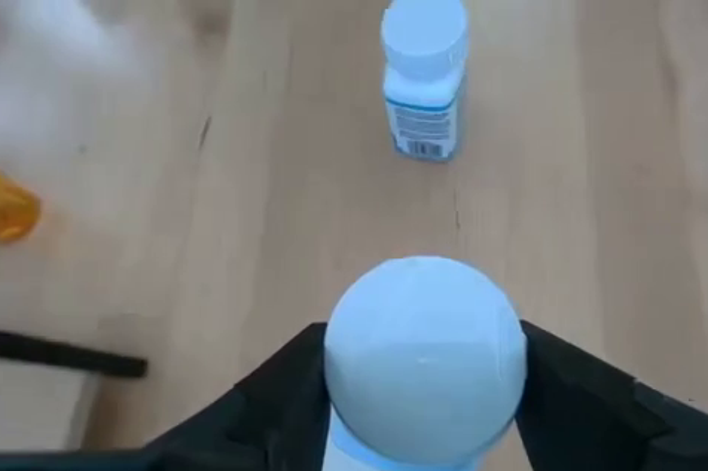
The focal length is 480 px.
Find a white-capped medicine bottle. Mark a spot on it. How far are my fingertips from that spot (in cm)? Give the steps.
Where the fingertips would meet: at (426, 346), depth: about 10.9 cm
White-capped medicine bottle: at (424, 20), depth: about 21.6 cm
Ahead = object depth - fingertip depth = 21.6 - 10.9 = 10.7 cm
Right of the fingertips: about 1.0 cm
Down from the fingertips: about -12.9 cm
Straight-line distance = sqrt(ahead^2 + right^2 + down^2) = sqrt(10.7^2 + 1.0^2 + (-12.9)^2) = 16.8 cm
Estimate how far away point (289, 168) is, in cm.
29.9
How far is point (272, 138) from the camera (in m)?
0.308
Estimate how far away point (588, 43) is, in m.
0.296
